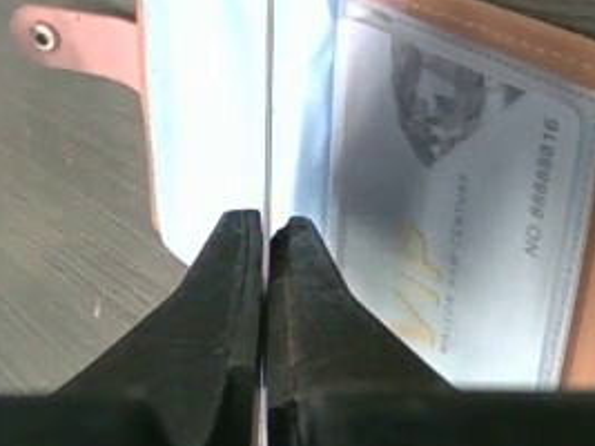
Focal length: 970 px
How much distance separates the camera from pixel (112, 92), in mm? 295 mm
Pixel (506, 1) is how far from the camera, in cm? 16.1 cm
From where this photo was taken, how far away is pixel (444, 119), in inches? 6.8 in
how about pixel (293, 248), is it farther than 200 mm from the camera no
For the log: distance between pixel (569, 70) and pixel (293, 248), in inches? 2.3 in
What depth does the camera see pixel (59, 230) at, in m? 0.367 m
